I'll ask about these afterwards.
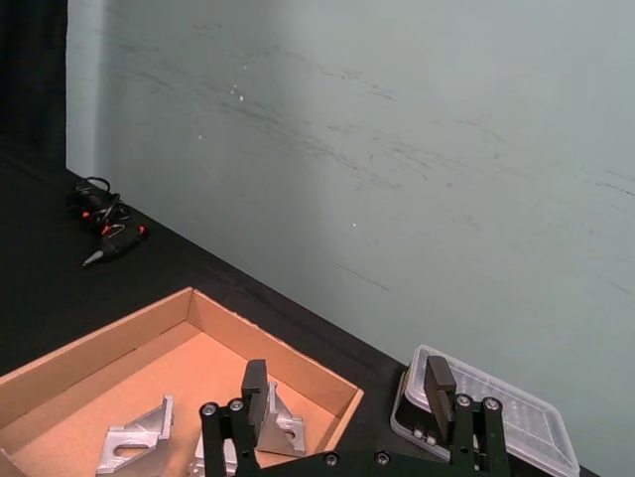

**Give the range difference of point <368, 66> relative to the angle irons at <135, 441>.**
~40.1 centimeters

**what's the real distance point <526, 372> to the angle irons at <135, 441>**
~63.3 centimeters

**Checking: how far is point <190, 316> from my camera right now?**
~40.8 centimeters

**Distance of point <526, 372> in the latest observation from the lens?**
~66.6 centimeters

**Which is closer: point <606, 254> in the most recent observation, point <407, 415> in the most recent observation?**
Point <407, 415> in the most recent observation

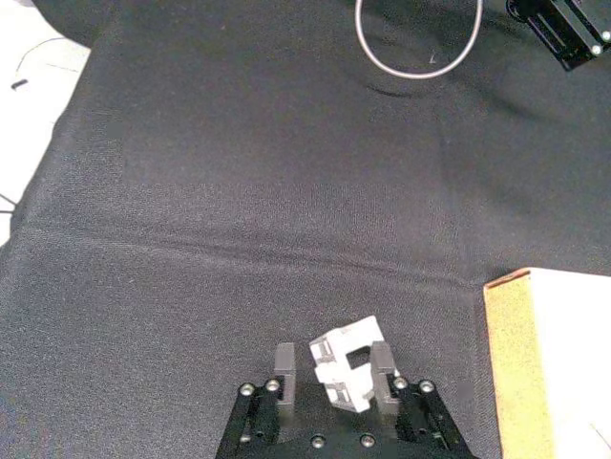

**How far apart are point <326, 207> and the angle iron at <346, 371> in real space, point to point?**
~10.4 centimeters

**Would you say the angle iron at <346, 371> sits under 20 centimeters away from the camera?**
Yes

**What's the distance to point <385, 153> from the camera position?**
~25.9 centimeters

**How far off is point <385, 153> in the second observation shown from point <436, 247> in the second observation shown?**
~7.2 centimeters

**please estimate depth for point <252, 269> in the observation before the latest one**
~88.3 centimeters

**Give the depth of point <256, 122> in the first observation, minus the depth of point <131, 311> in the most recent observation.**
60.5 centimeters

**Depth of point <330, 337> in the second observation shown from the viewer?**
~16.4 centimeters

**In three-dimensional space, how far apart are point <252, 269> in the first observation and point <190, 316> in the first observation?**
~47.4 centimeters

